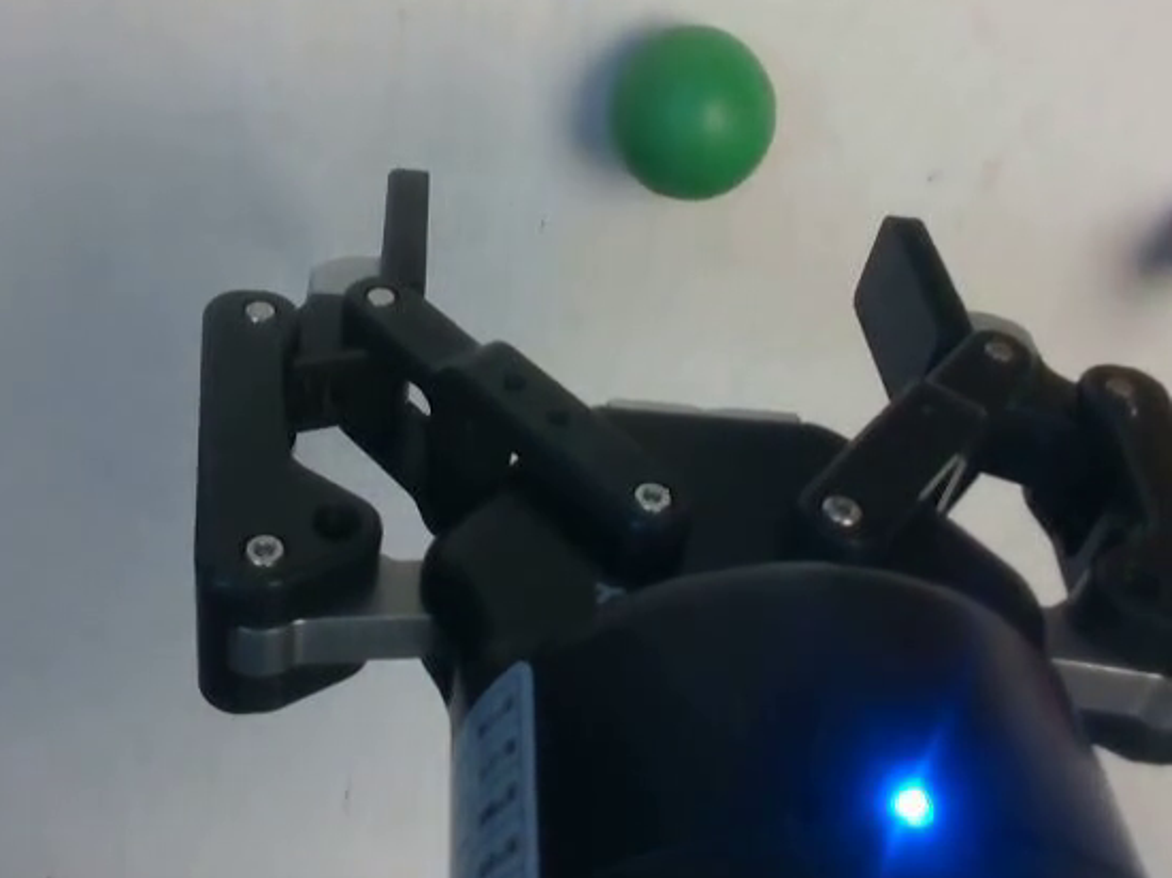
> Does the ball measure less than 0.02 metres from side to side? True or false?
False
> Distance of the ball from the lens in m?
0.322
